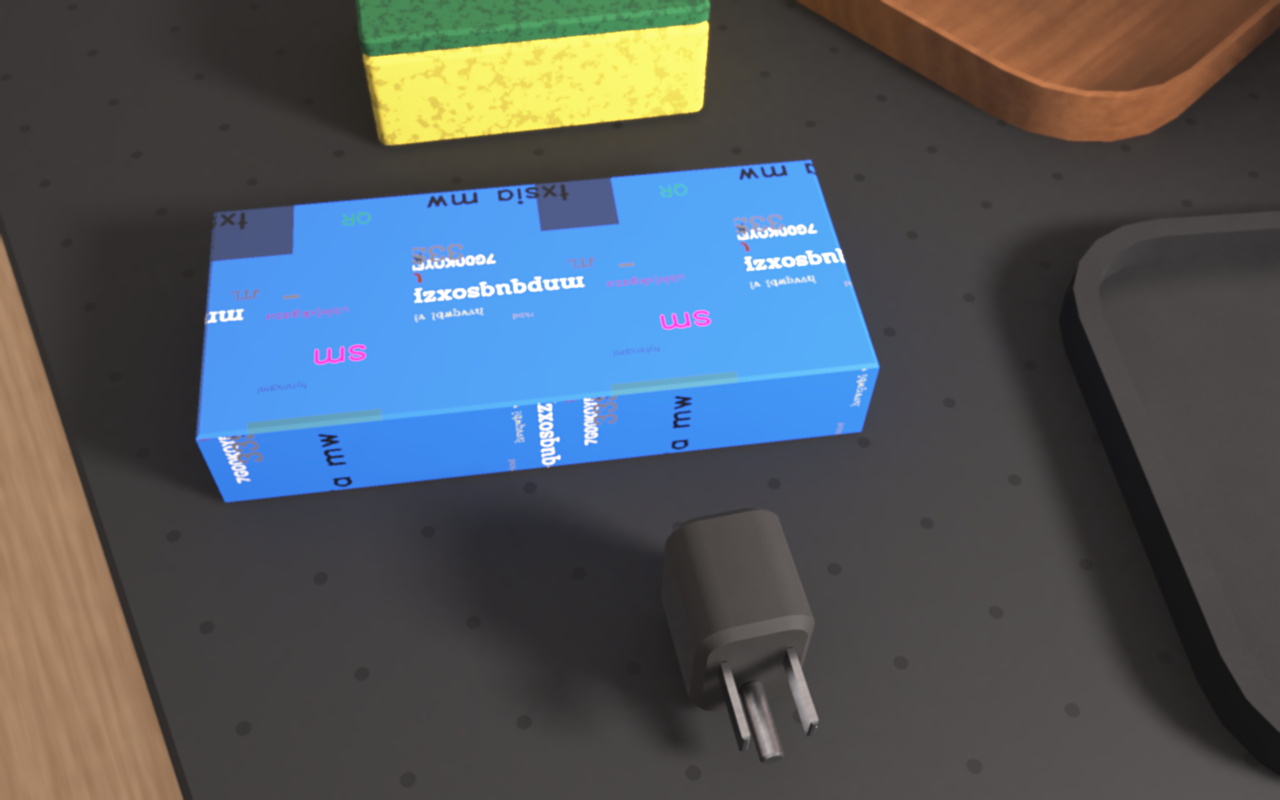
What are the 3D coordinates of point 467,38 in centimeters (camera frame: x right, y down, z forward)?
(-4.5, -9.3, 32.0)

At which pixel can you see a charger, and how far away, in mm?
(739, 621), 222 mm

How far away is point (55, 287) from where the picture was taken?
0.313 m

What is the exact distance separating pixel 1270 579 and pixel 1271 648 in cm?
1.7

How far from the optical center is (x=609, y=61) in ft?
1.097

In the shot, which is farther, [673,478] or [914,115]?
[914,115]

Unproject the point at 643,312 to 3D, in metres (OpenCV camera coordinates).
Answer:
(0.001, -0.020, 0.277)

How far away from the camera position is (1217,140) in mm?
354

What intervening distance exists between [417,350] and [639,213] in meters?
0.064

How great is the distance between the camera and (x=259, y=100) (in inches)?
14.02

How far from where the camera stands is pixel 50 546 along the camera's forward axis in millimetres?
1013

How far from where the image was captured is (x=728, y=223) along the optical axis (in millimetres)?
294

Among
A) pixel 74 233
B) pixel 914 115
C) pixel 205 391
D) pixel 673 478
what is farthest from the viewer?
pixel 914 115

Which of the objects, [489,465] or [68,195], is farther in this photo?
[68,195]

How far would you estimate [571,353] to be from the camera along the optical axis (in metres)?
0.270

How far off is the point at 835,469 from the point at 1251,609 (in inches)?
3.61

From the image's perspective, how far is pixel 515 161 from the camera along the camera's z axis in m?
0.343

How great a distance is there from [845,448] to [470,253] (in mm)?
98
